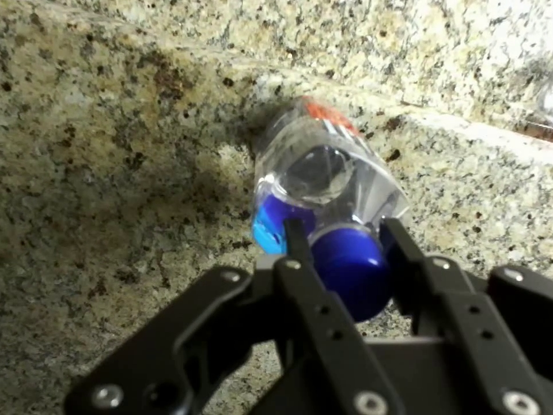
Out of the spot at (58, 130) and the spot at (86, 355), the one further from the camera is the spot at (86, 355).
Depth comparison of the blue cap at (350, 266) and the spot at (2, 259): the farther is the spot at (2, 259).
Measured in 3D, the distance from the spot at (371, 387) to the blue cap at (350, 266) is 2.6 in.
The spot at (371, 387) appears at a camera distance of 2.9 in.
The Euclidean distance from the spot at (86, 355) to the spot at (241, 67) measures 11.7 in.
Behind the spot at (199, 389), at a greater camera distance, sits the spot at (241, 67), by 7.5 in.
